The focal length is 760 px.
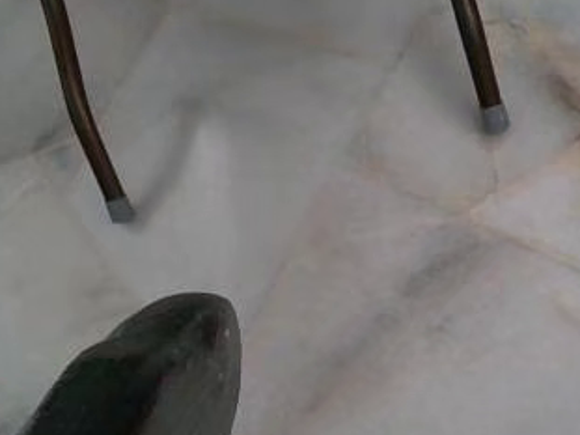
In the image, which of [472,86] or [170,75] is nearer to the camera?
[472,86]

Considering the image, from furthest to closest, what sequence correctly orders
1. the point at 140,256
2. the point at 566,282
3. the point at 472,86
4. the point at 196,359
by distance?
1. the point at 140,256
2. the point at 472,86
3. the point at 566,282
4. the point at 196,359

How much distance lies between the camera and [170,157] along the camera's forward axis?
2.813 feet

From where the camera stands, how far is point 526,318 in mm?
649

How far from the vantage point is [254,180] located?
807mm

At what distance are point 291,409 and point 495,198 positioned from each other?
0.900 feet

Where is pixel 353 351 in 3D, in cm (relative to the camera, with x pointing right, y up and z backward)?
(5.9, -12.7, -70.3)

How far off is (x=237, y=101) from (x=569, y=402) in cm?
46.7

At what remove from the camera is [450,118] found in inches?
29.04

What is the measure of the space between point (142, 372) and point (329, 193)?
0.69 metres

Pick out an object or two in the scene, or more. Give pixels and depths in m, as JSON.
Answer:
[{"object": "marble floor", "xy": [523, 305], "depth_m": 0.654}]

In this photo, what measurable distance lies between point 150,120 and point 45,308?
0.23 m

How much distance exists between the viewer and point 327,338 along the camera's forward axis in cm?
71.7

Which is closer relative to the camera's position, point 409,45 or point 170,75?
point 409,45

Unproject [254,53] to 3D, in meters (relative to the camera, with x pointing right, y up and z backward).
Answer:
(-0.036, 0.176, -0.859)

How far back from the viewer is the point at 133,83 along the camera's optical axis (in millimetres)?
906

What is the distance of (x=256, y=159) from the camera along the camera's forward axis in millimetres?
815

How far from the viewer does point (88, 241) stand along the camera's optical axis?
2.842ft
